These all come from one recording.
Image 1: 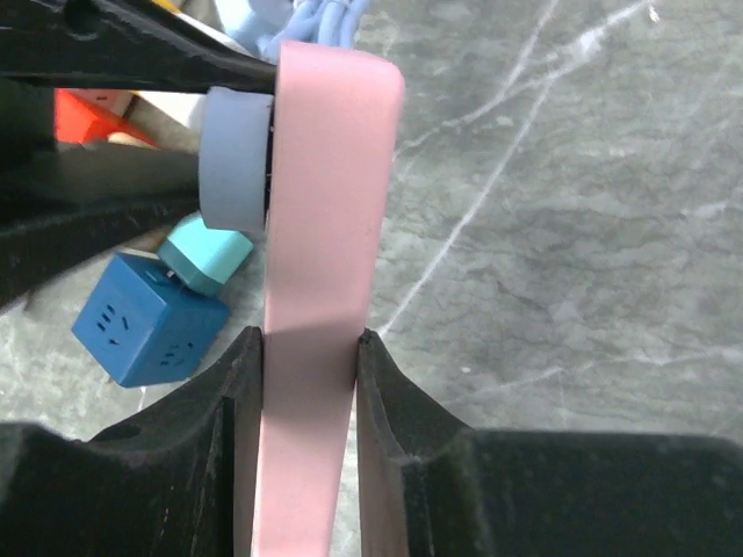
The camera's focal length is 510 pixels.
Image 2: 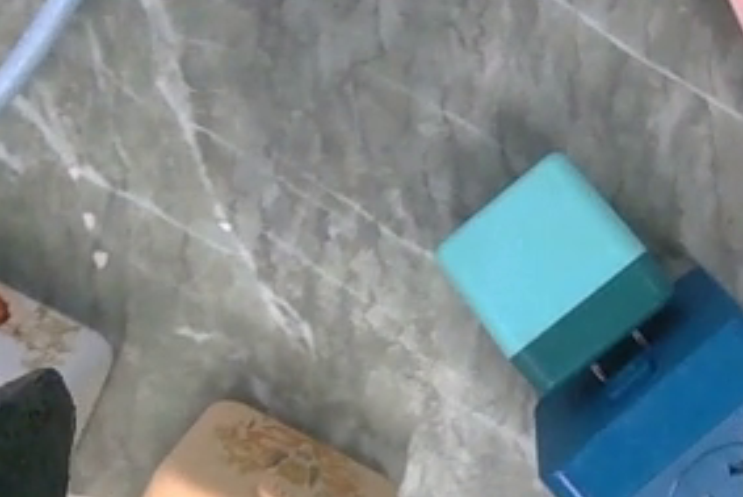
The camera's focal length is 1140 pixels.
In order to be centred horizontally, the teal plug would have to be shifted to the left.
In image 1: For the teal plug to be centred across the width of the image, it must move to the right.
